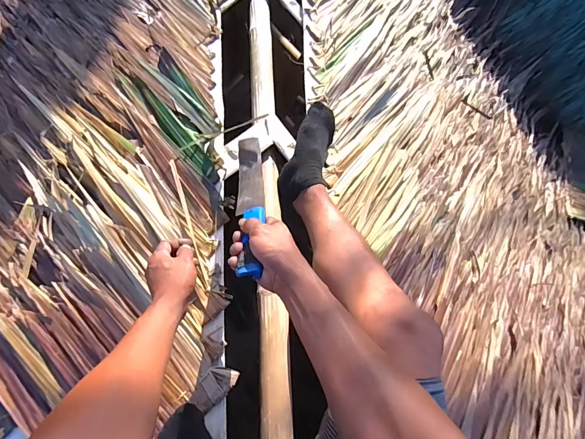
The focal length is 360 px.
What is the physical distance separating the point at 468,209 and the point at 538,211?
0.500 m

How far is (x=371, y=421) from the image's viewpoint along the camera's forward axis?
0.983ft

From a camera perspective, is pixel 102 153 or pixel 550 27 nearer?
pixel 102 153

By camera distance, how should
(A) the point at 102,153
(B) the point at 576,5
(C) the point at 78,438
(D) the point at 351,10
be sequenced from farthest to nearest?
(B) the point at 576,5 > (D) the point at 351,10 > (A) the point at 102,153 > (C) the point at 78,438

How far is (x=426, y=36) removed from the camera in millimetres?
1341

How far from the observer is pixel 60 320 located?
577mm

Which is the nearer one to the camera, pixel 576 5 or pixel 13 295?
pixel 13 295

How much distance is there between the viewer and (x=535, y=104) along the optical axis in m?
1.842

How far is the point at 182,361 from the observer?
564mm

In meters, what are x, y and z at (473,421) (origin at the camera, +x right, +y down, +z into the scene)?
(0.317, 0.356, 0.655)

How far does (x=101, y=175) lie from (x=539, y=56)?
1986mm

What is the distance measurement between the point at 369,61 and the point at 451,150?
0.371 meters

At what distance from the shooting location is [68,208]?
0.663m

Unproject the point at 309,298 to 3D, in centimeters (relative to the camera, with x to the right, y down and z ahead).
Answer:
(1.7, 8.5, 38.4)

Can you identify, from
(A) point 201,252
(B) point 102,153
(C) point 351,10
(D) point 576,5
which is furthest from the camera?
(D) point 576,5

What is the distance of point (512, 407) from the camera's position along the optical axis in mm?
724

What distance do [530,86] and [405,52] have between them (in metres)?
0.988

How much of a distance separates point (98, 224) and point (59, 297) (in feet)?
0.483

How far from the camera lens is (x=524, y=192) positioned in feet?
4.309

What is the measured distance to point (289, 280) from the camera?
15.92 inches

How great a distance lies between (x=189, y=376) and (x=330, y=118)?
595 mm

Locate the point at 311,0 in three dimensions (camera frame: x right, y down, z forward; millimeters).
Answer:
(56, -695, 1139)
